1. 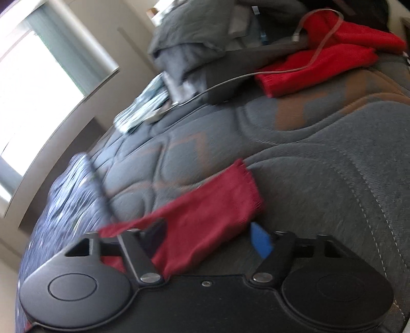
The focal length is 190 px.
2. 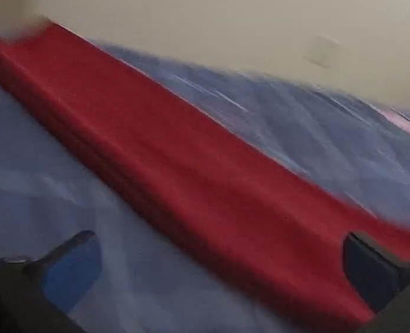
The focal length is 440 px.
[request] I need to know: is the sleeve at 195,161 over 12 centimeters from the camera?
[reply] yes
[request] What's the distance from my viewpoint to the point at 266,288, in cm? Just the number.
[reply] 22.4
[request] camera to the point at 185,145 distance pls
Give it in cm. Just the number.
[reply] 29.2
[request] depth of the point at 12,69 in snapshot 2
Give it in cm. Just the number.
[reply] 27.1
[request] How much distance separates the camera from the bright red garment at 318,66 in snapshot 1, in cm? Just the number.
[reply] 22.4
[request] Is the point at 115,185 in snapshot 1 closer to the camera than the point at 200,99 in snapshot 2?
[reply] no
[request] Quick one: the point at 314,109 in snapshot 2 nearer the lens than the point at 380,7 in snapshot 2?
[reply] yes
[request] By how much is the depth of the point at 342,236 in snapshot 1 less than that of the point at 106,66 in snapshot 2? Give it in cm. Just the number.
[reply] 21.9
